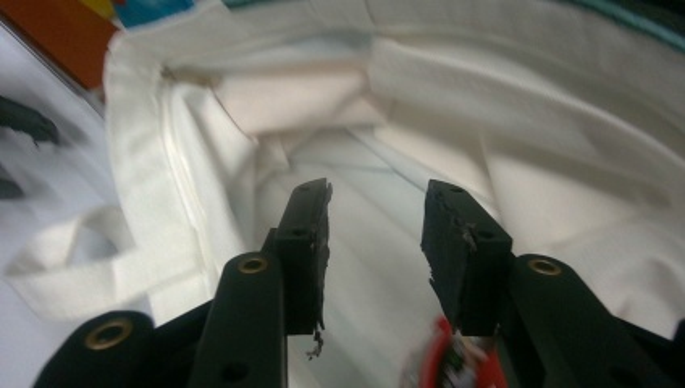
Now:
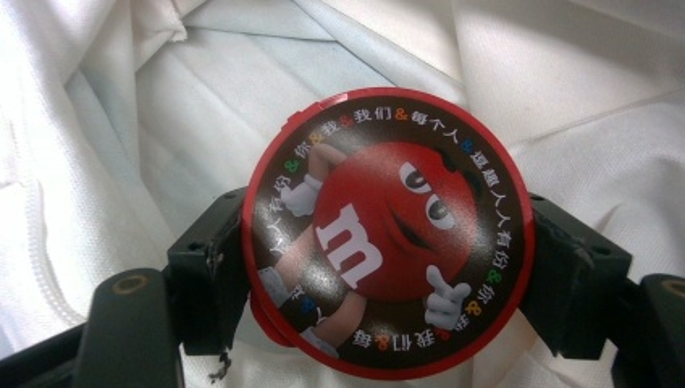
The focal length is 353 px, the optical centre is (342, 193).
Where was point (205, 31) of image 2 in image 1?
[299, 165]
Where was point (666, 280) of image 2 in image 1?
on the gripper
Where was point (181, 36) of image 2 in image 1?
[284, 167]
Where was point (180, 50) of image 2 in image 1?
[280, 178]
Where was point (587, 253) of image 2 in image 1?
on the gripper
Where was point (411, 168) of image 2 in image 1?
hidden
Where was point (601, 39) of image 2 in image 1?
[592, 177]
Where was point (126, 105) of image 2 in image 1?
[248, 217]
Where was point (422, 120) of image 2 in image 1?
hidden
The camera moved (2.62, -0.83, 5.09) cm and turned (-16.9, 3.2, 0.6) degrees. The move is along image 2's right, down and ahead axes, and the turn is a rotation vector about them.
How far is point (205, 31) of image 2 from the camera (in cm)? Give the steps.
In image 1: (299, 165)
Lens distortion: small
With the camera's turn undone = (299, 165) rotated by (16.9, -3.2, -0.6) degrees = (274, 54)
Parallax in x = 274 - 205 = 69 px
Pixels from centre = 274 - 342 = -68 px
Depth = (focal length × move right - pixels from centre × move ahead) / parallax = (353 × 2.62 - (-68) × 5.09) / 69 = (924.86 - (-346.12)) / 69 = 1270.98 / 69 = 18.4 cm
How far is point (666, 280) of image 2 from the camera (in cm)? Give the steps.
In image 1: it moves with the camera, so can't triangulate
Depth ≈ 6.2 cm
